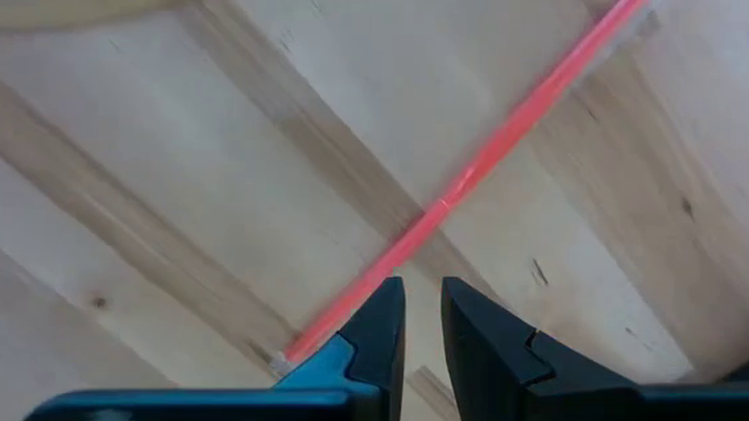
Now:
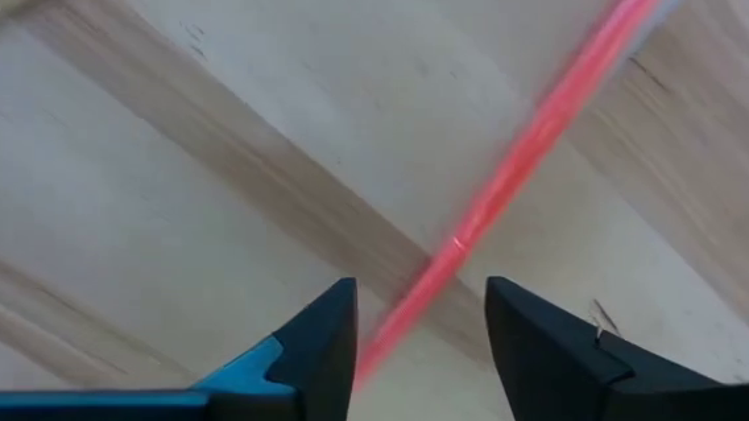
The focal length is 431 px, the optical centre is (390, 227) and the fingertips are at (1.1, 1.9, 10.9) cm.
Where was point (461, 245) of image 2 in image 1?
[447, 207]
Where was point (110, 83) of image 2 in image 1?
[221, 62]
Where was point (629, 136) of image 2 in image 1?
[566, 145]
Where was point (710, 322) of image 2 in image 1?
[612, 288]
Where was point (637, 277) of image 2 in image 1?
[565, 247]
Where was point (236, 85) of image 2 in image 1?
[308, 73]
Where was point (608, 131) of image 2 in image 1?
[552, 139]
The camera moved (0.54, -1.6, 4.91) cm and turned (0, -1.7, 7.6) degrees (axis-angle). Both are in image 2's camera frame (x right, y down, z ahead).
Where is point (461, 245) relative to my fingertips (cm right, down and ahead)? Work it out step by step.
Match in image 1: (447, 207)
Lens distortion: small
Without the rotation = (447, 207) rotated by (0, 1.7, -7.6) degrees = (457, 199)
Parallax in y = 199 - 245 = -46 px
Pixels from centre = 199 - 227 = -28 px
Depth = (focal length * move down - pixels from centre * move ahead) / parallax = (431 * (-1.6) - (-28) * 4.91) / (-46) = (-689.6 - (-137.48)) / (-46) = -552.12 / (-46) = 12.0 cm
Right of the camera = (x - centre x) * depth / focal length = (461 - 390) * 12.0 / 431 = 2.0 cm
Down from the camera = (y - centre y) * depth / focal length = (245 - 227) * 12.0 / 431 = 0.5 cm
From the fingertips = (right, down, depth) - fingertips = (2.0, 0.5, 12.0) - (1.1, 1.9, 10.9) = (0.9, -1.4, 1.1) cm
Between the fingers? maybe
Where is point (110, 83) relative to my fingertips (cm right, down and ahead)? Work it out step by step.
Match in image 1: (221, 62)
Lens distortion: small
Without the rotation = (221, 62) rotated by (0, 1.7, -7.6) degrees = (216, 87)
Parallax in x = 216 - 110 = 106 px
Pixels from centre = 216 - 390 = -174 px
Depth = (focal length * move right - pixels from centre * move ahead) / parallax = (431 * 0.54 - (-174) * 4.91) / 106 = (232.74 - (-854.34)) / 106 = 1087.08 / 106 = 10.3 cm
Right of the camera = (x - centre x) * depth / focal length = (110 - 390) * 10.3 / 431 = -6.7 cm
Down from the camera = (y - centre y) * depth / focal length = (83 - 227) * 10.3 / 431 = -3.4 cm
From the fingertips = (right, down, depth) - fingertips = (-6.7, -3.4, 10.3) - (1.1, 1.9, 10.9) = (-7.8, -5.3, -0.6) cm
Between the fingers? no
